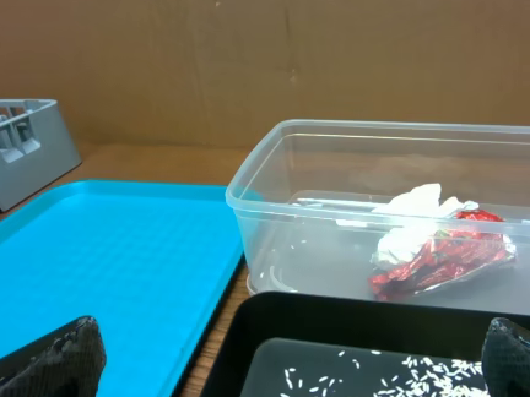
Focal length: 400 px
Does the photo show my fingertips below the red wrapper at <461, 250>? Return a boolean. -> true
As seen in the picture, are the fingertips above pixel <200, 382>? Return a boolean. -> true
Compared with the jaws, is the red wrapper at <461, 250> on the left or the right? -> right
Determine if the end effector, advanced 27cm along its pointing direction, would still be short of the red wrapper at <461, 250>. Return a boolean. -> false
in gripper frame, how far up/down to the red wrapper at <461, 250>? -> 7.7cm down
